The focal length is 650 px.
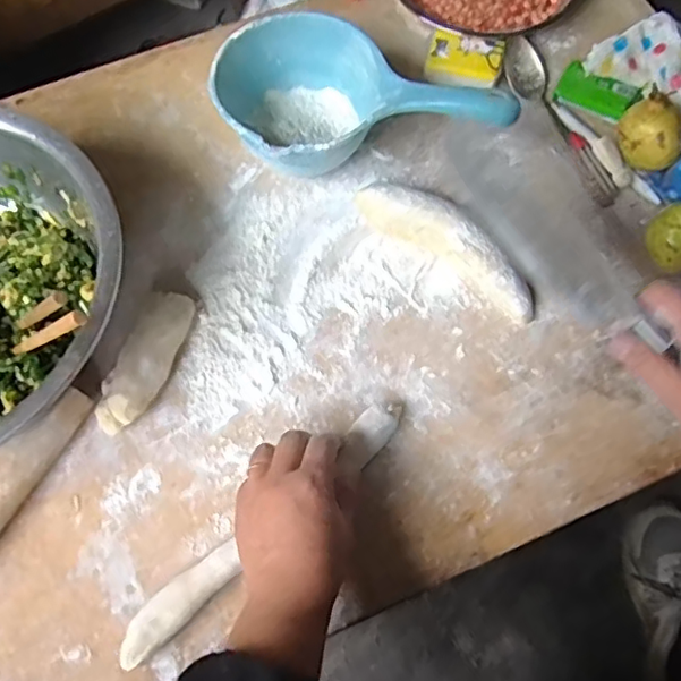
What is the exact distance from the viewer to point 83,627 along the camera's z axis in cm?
47.3

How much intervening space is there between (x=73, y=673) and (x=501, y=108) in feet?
1.775

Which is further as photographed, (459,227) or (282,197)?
(282,197)

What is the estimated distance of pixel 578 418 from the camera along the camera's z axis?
0.521m

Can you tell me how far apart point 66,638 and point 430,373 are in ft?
1.122

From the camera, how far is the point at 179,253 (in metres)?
0.597

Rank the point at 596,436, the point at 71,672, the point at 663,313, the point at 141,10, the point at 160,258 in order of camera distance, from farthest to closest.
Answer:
1. the point at 141,10
2. the point at 160,258
3. the point at 596,436
4. the point at 71,672
5. the point at 663,313

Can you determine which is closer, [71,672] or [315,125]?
[71,672]

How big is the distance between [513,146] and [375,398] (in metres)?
0.289

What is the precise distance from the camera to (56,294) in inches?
21.12

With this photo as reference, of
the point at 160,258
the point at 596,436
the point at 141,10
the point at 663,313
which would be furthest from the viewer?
the point at 141,10

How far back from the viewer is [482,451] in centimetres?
51.2

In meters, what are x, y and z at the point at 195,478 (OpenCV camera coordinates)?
(-0.115, 0.110, 0.512)

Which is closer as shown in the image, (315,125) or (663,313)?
(663,313)

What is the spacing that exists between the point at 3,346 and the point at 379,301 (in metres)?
0.301

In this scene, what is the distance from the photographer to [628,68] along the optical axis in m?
0.625

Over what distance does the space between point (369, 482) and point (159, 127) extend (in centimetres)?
41.2

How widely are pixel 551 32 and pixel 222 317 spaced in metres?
0.458

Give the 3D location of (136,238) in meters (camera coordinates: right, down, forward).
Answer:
(-0.188, -0.094, 0.603)

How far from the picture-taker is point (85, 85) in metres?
0.680

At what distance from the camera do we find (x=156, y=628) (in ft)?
1.472

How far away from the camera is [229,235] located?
1.968ft

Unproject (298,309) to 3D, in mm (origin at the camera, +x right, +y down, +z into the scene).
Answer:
(-37, -26, 567)
